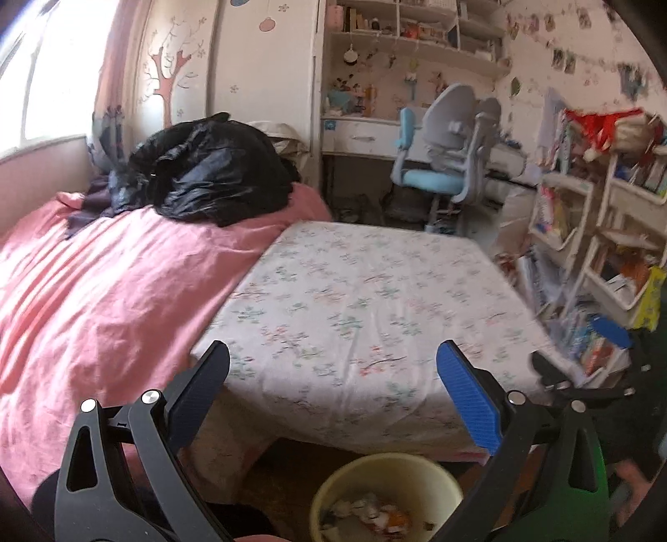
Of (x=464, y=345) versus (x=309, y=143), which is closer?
(x=464, y=345)

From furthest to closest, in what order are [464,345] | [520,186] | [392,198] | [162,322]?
[392,198] → [520,186] → [464,345] → [162,322]

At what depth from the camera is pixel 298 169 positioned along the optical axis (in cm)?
120.0

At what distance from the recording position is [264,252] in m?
0.502

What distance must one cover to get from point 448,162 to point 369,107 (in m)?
0.915

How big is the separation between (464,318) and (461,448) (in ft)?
0.700

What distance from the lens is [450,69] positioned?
1319 millimetres

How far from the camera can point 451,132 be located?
0.844m

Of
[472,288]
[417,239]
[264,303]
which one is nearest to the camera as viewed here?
[264,303]

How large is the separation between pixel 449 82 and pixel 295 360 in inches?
82.14

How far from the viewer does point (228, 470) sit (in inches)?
9.60

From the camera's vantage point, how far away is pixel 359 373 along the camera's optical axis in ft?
0.842

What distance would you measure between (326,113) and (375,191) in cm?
75.3

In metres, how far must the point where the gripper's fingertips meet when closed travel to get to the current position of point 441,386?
0.183

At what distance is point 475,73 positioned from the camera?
128.8 cm

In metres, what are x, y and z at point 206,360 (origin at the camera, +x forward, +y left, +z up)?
(0.090, 0.050, -0.035)

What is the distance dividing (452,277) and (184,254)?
0.487 meters

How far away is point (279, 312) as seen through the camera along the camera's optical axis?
34.2 centimetres

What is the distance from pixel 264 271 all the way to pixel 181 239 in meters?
0.184

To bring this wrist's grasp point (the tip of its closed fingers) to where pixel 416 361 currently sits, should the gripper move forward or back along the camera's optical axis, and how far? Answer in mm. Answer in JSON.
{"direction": "forward", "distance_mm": 141}

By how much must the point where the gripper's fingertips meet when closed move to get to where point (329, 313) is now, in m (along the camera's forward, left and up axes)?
(0.219, 0.003, -0.023)

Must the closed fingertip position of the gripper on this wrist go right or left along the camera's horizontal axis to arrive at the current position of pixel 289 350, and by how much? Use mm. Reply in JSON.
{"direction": "left", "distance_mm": 48}

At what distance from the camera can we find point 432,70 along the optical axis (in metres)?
1.341

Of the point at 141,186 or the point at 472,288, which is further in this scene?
the point at 141,186

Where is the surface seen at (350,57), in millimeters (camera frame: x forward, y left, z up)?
(1201, -119, 1350)

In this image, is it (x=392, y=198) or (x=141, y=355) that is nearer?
(x=141, y=355)

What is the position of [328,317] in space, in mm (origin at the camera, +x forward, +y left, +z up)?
(341, 4, -62)
